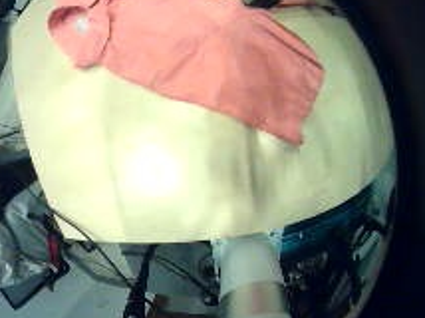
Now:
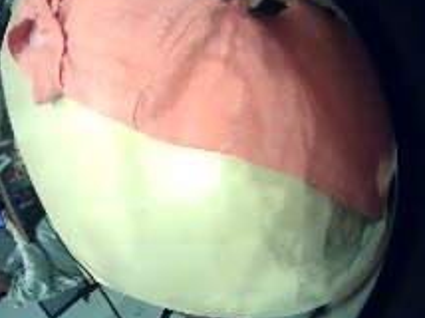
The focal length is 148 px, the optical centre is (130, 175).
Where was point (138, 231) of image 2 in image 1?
[138, 158]
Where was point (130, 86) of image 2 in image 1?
[151, 68]
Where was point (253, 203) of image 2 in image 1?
[208, 127]
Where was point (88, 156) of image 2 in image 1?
[110, 105]
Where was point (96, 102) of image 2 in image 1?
[127, 72]
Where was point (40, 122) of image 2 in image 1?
[65, 83]
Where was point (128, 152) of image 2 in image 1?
[142, 102]
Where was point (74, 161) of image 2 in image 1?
[95, 111]
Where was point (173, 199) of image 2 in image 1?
[166, 128]
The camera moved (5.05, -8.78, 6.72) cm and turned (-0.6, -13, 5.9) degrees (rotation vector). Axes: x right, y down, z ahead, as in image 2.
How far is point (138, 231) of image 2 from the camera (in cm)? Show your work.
Same point in image 1: (138, 158)
Lens distortion: small
With the camera's turn undone = (138, 158) rotated by (0.6, 13, -5.9) degrees = (171, 153)
Shift in y = 153 - 231 = -78 px
Pixels from centre = 153 - 175 = -22 px
Depth = (focal length · move down - pixels from centre · move ahead) / shift = (148 · (-8.78) - (-22) · 6.72) / (-78) = (-1299.44 - (-147.84)) / (-78) = -1151.6 / (-78) = 14.8 cm
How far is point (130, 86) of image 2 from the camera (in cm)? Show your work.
Same point in image 1: (151, 68)
Lens distortion: too large to triangulate
Depth by eye ≈ 9.4 cm
